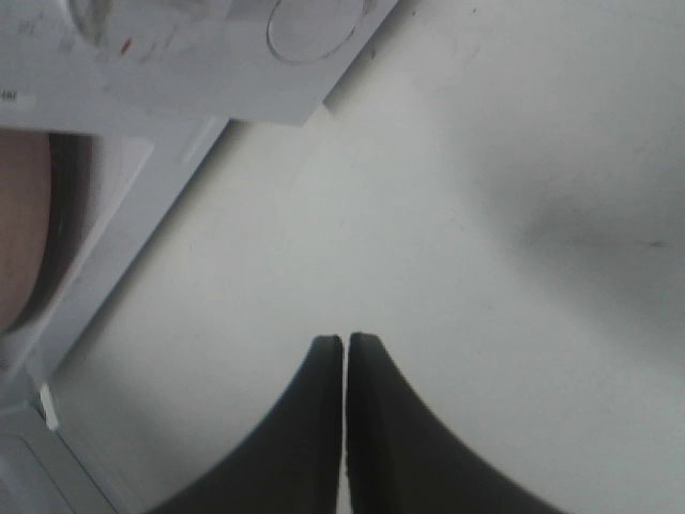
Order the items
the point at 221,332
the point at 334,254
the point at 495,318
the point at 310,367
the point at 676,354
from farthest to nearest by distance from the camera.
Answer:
1. the point at 221,332
2. the point at 334,254
3. the point at 495,318
4. the point at 676,354
5. the point at 310,367

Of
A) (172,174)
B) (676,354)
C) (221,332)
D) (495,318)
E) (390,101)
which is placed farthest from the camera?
(221,332)

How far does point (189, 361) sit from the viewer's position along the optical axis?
30.3cm

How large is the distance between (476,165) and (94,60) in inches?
4.85

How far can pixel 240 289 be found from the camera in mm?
273

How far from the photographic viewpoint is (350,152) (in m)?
0.223

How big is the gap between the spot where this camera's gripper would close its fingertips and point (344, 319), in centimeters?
11.1

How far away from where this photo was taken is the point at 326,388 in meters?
0.092

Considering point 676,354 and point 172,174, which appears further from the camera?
point 172,174

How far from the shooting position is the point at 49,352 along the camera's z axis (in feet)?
1.159

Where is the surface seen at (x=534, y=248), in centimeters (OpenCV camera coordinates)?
(6.4, 0.4, 17.8)

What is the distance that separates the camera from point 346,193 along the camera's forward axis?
22.6cm

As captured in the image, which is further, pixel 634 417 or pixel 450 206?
pixel 450 206

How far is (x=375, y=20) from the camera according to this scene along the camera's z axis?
0.605 ft

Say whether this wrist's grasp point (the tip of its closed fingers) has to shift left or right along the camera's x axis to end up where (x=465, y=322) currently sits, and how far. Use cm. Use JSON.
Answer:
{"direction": "right", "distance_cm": 4.5}

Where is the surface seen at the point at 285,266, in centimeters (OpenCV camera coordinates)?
(-2.7, 1.4, 25.2)

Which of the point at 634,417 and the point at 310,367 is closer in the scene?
the point at 310,367

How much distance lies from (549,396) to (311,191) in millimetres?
125

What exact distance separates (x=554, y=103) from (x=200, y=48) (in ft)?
0.360

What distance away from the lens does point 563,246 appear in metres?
0.172

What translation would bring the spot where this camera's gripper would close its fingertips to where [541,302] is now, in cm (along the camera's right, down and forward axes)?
(6.6, -1.0, 5.8)

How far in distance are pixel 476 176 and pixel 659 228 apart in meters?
0.058

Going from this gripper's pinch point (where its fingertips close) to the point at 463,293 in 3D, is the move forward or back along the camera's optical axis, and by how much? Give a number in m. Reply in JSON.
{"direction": "forward", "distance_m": 0.075}

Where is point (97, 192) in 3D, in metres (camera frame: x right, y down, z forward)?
(-0.123, -0.023, 0.270)

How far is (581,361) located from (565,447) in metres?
0.030

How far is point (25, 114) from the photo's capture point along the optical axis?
0.142 metres
